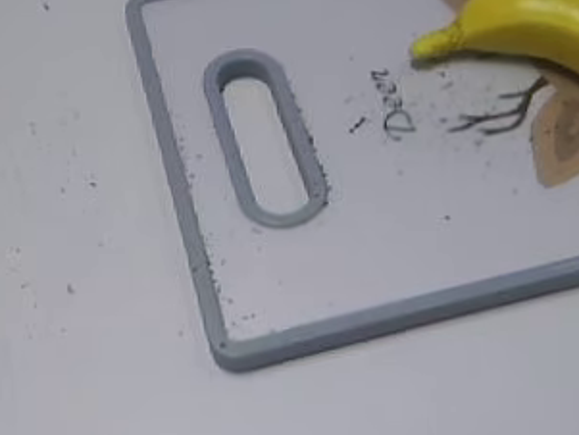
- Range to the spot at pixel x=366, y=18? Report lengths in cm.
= 48.2
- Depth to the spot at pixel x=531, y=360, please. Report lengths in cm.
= 37.0
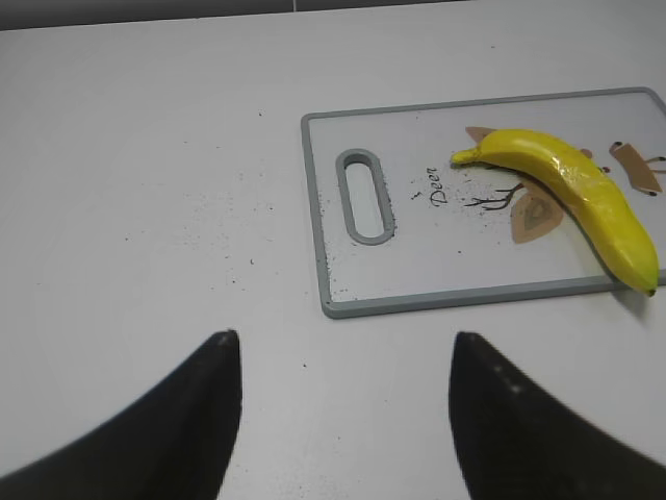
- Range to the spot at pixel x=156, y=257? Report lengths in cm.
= 40.1
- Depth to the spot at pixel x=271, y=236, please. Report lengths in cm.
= 41.4
